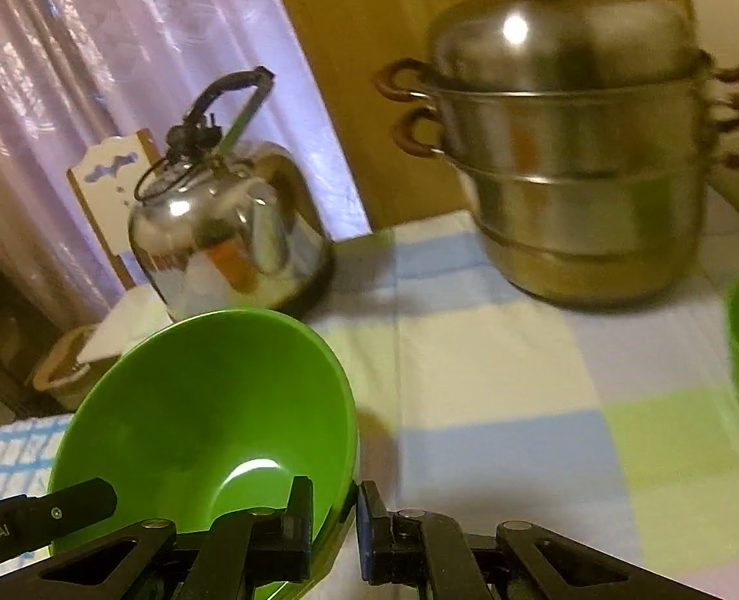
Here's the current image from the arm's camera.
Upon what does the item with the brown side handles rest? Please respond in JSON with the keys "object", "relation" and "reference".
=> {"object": "stacked metal pot", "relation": "on", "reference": "cloth-covered table"}
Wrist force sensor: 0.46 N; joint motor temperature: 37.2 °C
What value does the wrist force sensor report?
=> 0.46 N
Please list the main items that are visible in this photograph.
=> Green bowl, kettle, stacked metal pot, checked tablecloth, curtain, chair, black gripper
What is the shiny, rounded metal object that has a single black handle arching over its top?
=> It is a metal kettle.
Measured from the camera, is the table at (498, 380) farther than point (181, 403)? (yes/no)
=> yes
